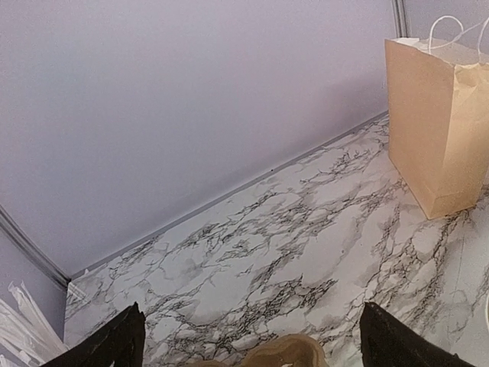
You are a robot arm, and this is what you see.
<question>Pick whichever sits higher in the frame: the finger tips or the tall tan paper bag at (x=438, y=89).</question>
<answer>the tall tan paper bag at (x=438, y=89)</answer>
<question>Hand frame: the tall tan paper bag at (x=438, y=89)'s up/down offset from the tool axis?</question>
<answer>up 98 mm</answer>
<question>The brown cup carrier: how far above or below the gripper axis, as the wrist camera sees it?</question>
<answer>down 208 mm</answer>
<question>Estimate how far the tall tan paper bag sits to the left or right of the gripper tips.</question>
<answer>right 259 mm</answer>
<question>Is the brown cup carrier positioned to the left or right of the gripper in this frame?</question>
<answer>right</answer>
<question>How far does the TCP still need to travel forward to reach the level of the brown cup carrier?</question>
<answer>about 104 mm</answer>
